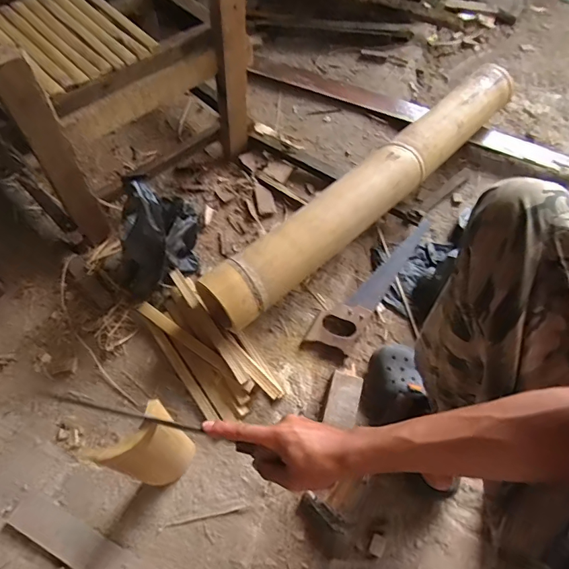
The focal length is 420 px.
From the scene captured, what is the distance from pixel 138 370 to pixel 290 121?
2.474 feet

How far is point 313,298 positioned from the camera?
0.888 m

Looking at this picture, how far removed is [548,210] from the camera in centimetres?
46.9

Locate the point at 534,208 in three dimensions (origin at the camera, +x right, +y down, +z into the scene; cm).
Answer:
(27.6, -8.4, 46.8)

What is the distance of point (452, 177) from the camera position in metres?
1.152

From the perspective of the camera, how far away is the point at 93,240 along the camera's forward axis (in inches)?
34.80

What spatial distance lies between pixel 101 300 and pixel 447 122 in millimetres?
860

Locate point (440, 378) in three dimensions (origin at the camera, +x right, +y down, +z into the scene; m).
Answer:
(0.238, 0.143, 0.646)

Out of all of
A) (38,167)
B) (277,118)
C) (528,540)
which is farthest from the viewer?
(277,118)

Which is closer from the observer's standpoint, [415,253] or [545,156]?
[415,253]

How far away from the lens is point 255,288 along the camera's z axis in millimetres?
739

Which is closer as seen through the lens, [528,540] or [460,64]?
[528,540]

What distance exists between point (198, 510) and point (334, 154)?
852 mm

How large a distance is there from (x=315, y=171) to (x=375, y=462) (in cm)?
75.4

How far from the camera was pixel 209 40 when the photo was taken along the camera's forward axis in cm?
79.5

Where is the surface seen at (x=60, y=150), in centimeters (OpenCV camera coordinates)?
(-36.6, -21.8, 69.3)

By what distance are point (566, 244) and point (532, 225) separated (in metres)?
0.039

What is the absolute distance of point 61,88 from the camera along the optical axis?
686mm

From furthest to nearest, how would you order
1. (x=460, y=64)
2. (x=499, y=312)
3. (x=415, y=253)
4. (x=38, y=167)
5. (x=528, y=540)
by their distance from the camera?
(x=460, y=64) > (x=415, y=253) > (x=38, y=167) > (x=499, y=312) > (x=528, y=540)

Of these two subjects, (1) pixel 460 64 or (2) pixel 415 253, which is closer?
(2) pixel 415 253

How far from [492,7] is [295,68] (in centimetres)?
86.0

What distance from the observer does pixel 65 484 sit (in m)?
0.696

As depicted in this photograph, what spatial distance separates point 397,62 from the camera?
1.303 m
